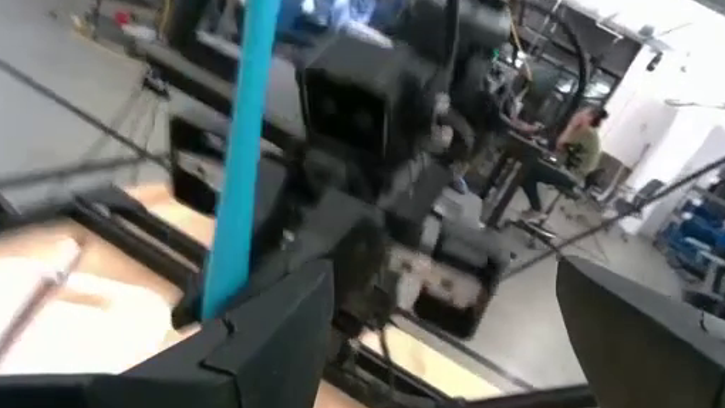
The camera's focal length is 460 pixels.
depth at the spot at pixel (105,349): 424 mm
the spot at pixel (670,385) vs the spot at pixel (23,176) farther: The spot at pixel (23,176)
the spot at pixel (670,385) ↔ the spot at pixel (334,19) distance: 1071 mm
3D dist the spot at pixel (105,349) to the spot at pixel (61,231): 222 mm
